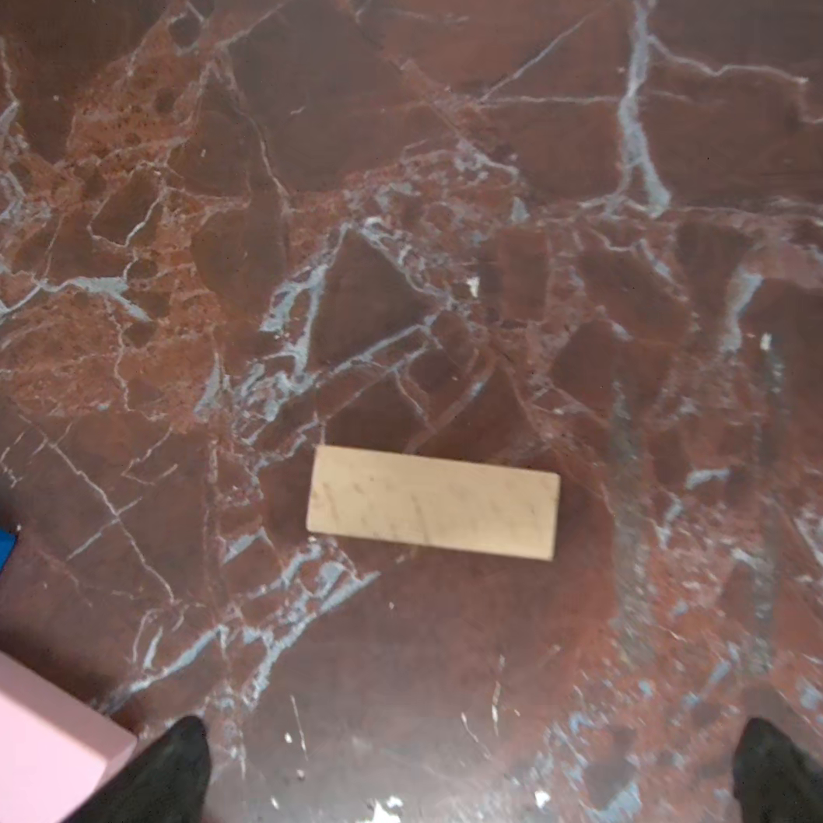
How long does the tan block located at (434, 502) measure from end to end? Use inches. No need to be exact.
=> 3 in
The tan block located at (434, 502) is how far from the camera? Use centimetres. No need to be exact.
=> 16 cm
